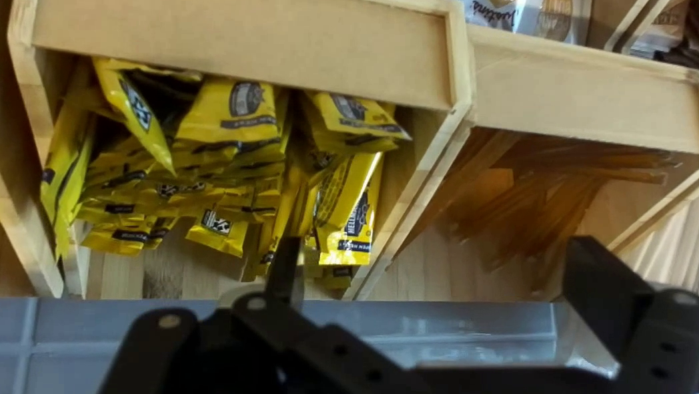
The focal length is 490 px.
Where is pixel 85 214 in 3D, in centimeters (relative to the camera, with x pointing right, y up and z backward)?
(-11.9, -0.8, -21.9)

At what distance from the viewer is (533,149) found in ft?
0.959

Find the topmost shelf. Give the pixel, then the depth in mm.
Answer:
(241, 26), 177 mm

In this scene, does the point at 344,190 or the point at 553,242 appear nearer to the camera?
the point at 344,190

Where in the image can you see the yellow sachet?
(356, 218)

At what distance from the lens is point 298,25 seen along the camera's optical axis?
185 millimetres

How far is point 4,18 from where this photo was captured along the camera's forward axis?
0.164m

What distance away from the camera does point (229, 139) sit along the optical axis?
143mm

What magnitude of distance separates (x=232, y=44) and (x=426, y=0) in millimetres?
85

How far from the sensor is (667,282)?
1.042 feet

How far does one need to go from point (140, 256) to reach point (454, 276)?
0.218 m

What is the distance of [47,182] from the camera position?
0.489 feet

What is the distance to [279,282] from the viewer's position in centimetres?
12.8

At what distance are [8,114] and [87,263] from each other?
0.115 m

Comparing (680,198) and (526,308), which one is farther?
(526,308)

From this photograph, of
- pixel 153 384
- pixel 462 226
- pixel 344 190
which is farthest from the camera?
pixel 462 226

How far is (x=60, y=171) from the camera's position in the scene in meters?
0.158

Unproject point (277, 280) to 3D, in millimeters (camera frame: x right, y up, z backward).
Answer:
(-19, -22, -128)

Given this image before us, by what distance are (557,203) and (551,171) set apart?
0.132 feet
